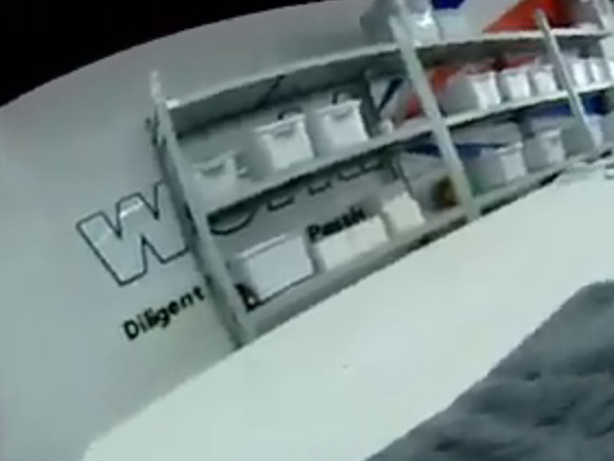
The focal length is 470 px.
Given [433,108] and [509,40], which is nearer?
[433,108]

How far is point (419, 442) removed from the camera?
23.8 centimetres

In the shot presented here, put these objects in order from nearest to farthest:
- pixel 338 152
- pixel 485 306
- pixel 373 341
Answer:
pixel 485 306, pixel 373 341, pixel 338 152

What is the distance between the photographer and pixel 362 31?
3.38 meters

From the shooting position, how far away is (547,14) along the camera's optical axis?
415.0cm

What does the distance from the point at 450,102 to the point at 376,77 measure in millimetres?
584

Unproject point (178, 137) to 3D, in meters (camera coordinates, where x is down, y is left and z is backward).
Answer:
(-0.566, 0.806, -2.738)

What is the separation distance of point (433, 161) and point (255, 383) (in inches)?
116.21

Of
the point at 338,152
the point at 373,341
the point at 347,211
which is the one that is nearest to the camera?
the point at 373,341

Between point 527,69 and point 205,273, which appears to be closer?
point 205,273

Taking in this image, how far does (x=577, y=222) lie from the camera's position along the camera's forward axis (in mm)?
721

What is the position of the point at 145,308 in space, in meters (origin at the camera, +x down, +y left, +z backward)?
(0.398, 0.960, -2.583)

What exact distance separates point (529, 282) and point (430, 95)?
236.8 centimetres

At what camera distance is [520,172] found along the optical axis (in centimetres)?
303.3

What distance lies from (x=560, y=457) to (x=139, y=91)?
3054mm

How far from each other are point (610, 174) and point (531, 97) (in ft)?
7.46

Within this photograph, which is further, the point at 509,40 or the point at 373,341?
the point at 509,40

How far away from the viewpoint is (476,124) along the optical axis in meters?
3.57

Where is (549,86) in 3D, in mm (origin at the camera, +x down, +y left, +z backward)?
(-1211, -1806, -3221)

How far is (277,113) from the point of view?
3.00m

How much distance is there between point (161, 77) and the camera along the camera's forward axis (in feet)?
9.28

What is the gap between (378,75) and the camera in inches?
127.61

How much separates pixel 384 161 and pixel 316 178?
0.54 meters
